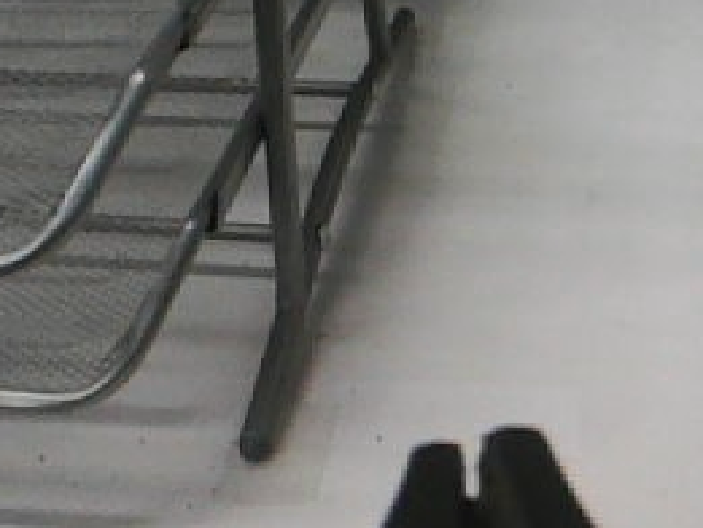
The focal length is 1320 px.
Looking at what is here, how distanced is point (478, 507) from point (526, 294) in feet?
1.192

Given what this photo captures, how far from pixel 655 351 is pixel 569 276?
0.157ft

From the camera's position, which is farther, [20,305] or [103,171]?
[20,305]

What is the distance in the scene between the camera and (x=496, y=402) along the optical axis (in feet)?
1.372

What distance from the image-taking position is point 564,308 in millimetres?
450

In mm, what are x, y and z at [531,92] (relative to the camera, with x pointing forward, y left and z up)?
(566, -78, 74)

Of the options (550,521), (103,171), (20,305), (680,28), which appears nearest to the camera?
(550,521)

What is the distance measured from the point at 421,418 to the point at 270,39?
0.416 ft

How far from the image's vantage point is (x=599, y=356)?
430mm

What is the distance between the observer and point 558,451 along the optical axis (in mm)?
399

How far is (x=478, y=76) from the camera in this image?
1.903ft

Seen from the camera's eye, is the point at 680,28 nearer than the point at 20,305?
No

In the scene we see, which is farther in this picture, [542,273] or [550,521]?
[542,273]

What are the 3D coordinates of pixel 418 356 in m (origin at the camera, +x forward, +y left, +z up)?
(0.438, -0.022, -0.030)

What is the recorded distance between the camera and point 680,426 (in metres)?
0.402

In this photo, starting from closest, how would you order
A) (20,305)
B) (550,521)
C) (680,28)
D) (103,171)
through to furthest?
(550,521), (103,171), (20,305), (680,28)

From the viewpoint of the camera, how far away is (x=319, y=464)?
1.326 feet

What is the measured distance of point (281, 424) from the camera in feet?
1.374

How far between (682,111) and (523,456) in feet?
1.504

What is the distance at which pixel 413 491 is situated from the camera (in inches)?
3.96

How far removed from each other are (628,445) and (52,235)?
18.2cm

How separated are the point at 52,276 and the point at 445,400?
0.141 meters

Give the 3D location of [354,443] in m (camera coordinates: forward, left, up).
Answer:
(0.410, -0.001, -0.054)
